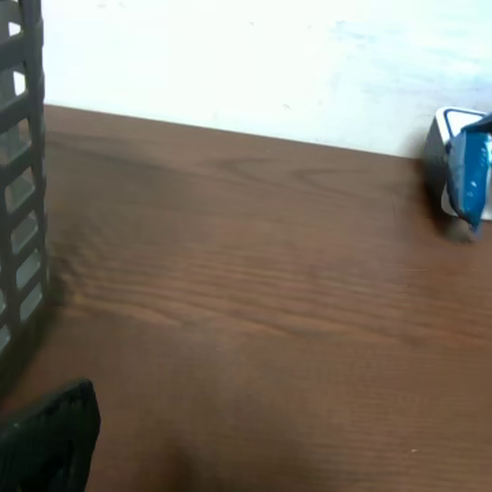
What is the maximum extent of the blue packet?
End to end, the blue packet spans about 9.0 cm.

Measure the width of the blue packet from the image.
The real-world width of the blue packet is close to 3.9 cm.

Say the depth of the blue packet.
The blue packet sits 41.9 cm from the camera.

